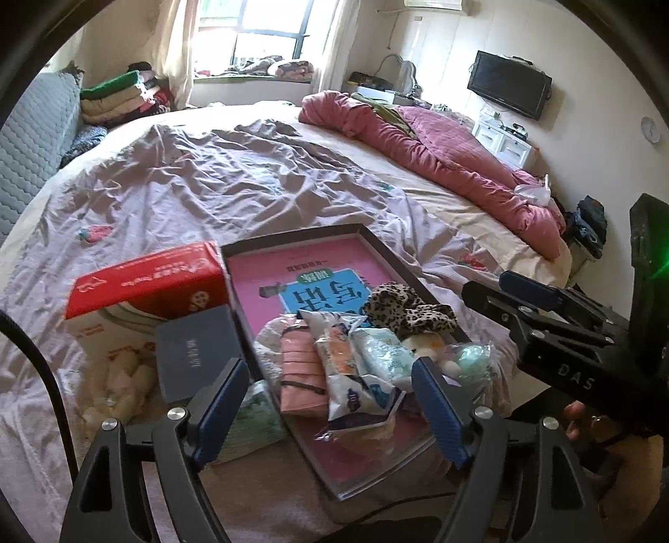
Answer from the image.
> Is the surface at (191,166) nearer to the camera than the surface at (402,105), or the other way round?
the surface at (191,166)
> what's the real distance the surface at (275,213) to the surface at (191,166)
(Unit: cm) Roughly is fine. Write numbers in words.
twenty-nine centimetres
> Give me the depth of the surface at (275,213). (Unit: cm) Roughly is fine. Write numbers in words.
forty-one centimetres
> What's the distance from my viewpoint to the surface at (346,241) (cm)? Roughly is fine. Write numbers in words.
forty centimetres
